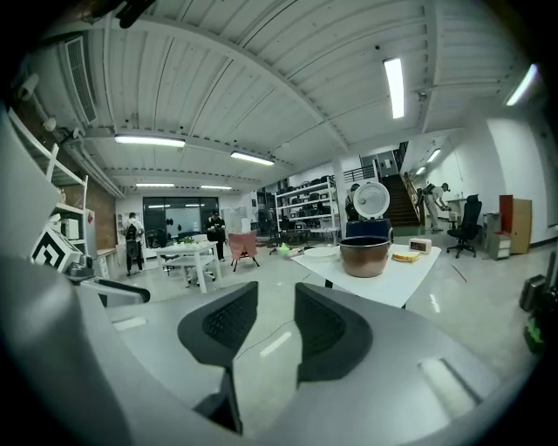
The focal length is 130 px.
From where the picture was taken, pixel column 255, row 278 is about 227 cm away.
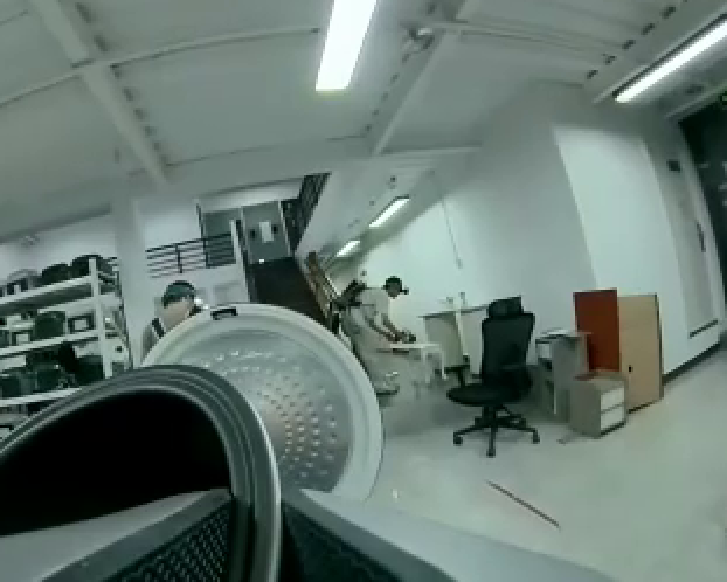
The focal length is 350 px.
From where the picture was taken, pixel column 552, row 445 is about 240 cm away.
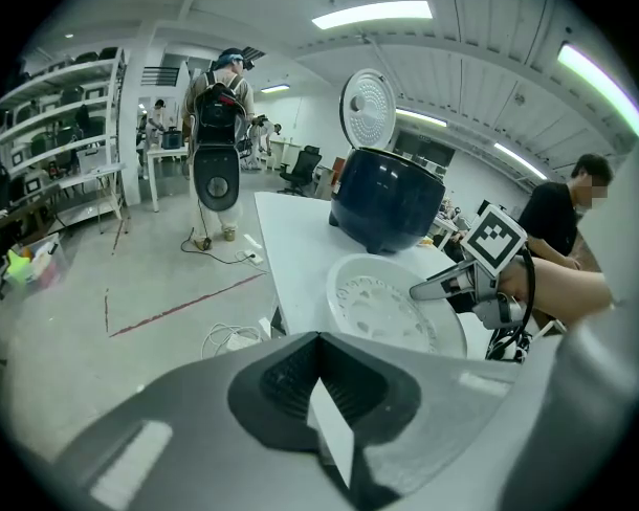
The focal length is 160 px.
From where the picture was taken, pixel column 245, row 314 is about 90 cm away.
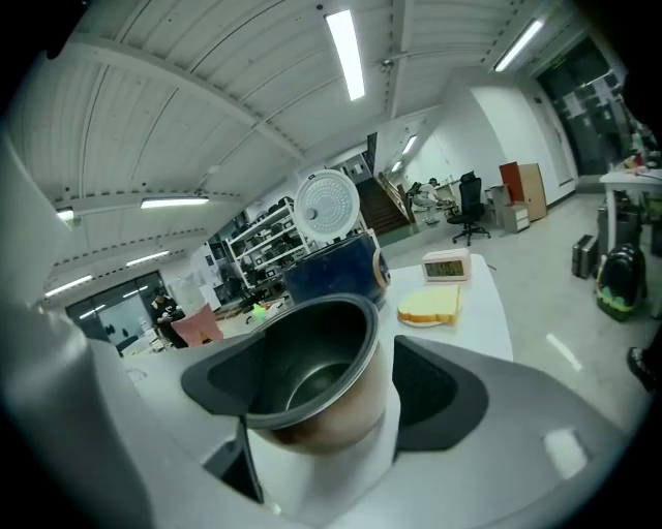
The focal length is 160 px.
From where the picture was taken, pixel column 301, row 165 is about 309 cm away.
